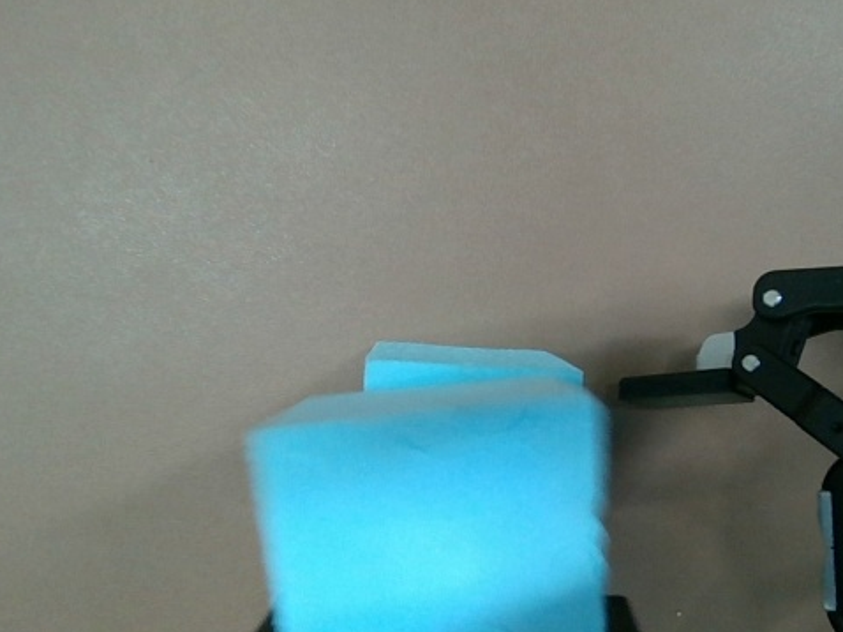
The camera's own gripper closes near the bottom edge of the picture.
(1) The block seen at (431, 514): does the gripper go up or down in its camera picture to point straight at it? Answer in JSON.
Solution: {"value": "up"}
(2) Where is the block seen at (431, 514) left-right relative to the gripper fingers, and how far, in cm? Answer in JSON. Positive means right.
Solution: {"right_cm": -0.1}
